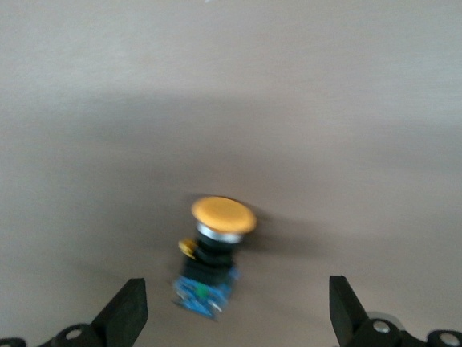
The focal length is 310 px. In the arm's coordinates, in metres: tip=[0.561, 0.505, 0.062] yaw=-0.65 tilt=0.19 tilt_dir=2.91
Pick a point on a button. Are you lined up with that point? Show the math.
Button: at (215, 254)
Spot straight below the gripper: (257, 235)
Gap right in the image ~ -0.025 m
Gap up in the image ~ -0.007 m
Image right, in the arm's axes = (cos(yaw), sin(yaw)) = (cos(-0.65), sin(-0.65)) = (0.796, -0.605)
Image up, in the arm's axes = (-sin(yaw), cos(yaw)) = (0.605, 0.796)
Move = gap right * image right + gap up * image up = -0.025 * (0.796, -0.605) + (-0.007) * (0.605, 0.796) = (-0.024, 0.010) m
New position = tip + move = (0.561, 0.505) + (-0.024, 0.010) = (0.537, 0.515) m
Length of the move = sqrt((-0.024)**2 + 0.010**2) = 0.026 m
Lined up (within 0.02 m)? 0.026 >= 0.02, so no
